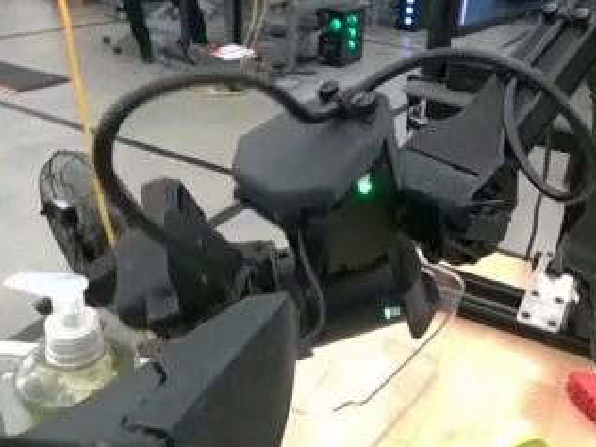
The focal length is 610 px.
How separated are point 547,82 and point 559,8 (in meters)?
0.082

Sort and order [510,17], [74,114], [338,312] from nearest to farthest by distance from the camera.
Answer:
[338,312], [510,17], [74,114]

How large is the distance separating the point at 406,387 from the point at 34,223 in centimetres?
234.2

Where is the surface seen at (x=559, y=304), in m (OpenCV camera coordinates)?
(0.322, 0.100, 0.722)

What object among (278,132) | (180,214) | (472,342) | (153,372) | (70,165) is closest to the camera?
(153,372)

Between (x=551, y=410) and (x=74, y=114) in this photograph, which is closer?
(x=551, y=410)

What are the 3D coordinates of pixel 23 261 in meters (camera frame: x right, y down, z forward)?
(-0.998, 0.134, 2.406)

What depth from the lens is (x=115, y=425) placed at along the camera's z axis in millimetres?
65

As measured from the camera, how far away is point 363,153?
256mm

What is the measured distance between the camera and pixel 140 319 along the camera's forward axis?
274 mm

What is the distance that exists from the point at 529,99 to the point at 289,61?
4.625 m

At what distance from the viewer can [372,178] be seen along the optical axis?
10.44 inches

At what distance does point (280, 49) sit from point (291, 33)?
16.8cm

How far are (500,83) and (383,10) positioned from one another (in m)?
5.647

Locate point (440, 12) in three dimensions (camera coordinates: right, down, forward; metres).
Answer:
(0.251, -0.373, 1.037)

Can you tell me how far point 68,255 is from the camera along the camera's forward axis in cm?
193.8

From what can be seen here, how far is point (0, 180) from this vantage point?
9.786 feet

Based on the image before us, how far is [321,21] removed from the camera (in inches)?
200.01

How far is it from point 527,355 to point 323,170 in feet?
1.696

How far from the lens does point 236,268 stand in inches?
12.35

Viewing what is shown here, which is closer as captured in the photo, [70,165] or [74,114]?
[70,165]

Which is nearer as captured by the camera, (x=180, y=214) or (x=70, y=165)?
(x=180, y=214)

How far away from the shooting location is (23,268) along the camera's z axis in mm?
2370
